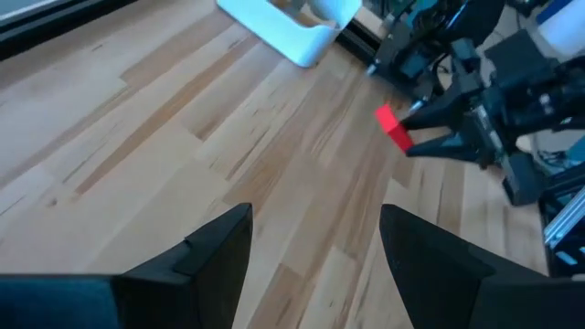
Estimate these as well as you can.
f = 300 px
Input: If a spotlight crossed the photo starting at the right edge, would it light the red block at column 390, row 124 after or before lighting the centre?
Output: before
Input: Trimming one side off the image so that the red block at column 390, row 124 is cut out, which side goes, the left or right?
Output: right
